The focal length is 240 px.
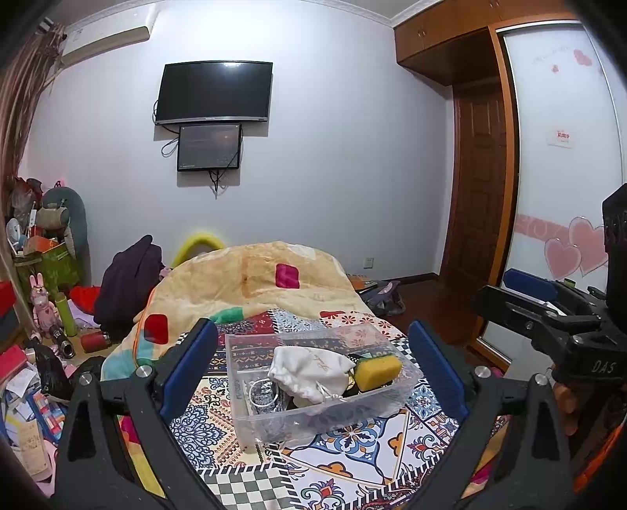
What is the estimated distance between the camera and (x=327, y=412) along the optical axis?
235 mm

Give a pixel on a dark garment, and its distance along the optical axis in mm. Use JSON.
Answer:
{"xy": [129, 278], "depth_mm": 652}

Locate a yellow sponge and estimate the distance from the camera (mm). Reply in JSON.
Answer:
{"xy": [379, 370], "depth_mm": 280}

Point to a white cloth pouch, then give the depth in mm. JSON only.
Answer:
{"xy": [305, 370], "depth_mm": 276}

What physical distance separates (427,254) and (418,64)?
183.0 cm

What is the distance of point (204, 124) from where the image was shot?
1194mm

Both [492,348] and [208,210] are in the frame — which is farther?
[208,210]

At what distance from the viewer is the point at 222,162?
1.308 m

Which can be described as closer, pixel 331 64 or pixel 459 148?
pixel 331 64

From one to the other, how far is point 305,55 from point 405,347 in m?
1.841

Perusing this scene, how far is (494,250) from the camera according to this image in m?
1.592

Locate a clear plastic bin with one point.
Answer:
[250,415]

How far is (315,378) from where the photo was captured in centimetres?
27.3

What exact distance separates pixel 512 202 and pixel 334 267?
1.016 metres

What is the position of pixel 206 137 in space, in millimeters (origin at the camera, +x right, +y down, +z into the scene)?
(-645, -692, 1225)

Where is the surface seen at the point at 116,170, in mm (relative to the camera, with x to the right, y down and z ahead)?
(-1291, -538, 1108)

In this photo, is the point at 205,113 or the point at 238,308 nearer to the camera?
the point at 238,308

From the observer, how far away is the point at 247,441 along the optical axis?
0.214 meters

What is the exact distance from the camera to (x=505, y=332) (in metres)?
0.990

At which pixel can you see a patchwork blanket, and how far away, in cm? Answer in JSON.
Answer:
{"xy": [274, 275], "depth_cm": 80.1}

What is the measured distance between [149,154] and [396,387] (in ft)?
5.497

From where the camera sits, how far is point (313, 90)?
1413 mm
